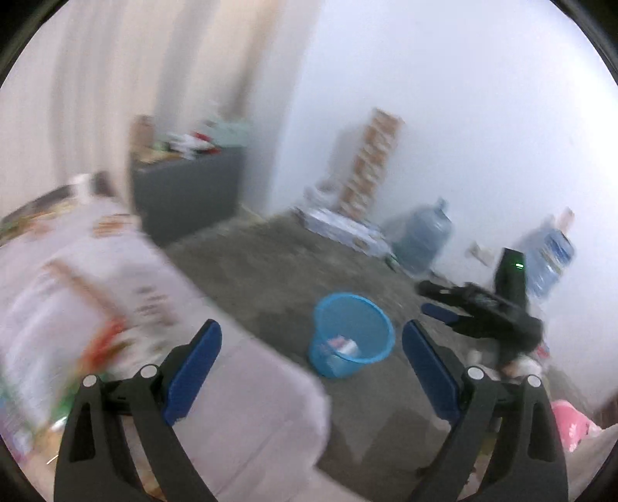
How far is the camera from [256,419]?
0.671ft

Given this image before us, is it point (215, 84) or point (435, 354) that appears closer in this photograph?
point (435, 354)

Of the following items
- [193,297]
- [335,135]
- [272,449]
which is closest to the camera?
[272,449]

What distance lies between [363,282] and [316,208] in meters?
0.54

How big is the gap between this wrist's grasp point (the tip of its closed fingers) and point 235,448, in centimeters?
17.4

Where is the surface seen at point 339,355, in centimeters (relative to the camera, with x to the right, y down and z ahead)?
(8.3, 26.1, 61.6)

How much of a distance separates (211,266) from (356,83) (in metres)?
1.39

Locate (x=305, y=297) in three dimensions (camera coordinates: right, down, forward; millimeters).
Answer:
(-14, 157, 994)

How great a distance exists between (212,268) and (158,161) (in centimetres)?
53.0

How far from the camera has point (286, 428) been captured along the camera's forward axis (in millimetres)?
209

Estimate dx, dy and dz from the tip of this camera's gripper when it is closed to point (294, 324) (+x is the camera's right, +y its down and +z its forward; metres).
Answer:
(-0.053, 0.209, 0.744)

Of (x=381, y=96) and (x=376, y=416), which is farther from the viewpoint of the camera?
(x=381, y=96)

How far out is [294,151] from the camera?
1.23 metres

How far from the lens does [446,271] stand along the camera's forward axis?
4.545 feet

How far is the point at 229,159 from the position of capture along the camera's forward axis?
103.4 centimetres

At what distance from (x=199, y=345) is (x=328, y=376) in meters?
0.74

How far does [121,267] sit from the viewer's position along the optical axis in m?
0.29

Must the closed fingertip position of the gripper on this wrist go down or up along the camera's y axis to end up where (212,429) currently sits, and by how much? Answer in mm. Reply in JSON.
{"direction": "down", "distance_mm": 137}

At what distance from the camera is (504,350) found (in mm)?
187

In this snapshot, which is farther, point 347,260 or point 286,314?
point 347,260

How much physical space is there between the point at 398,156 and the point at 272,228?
2.903 ft

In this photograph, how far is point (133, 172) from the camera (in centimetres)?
74.6

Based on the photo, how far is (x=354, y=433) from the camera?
1.935 feet

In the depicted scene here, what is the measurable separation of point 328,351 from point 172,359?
24.70 inches

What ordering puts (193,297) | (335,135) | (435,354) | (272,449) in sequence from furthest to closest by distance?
(335,135) → (193,297) → (272,449) → (435,354)

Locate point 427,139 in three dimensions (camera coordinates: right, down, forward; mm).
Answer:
(696, -707, 1143)

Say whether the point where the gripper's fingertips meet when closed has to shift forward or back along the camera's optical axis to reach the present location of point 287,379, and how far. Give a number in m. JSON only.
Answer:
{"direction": "forward", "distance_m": 0.121}
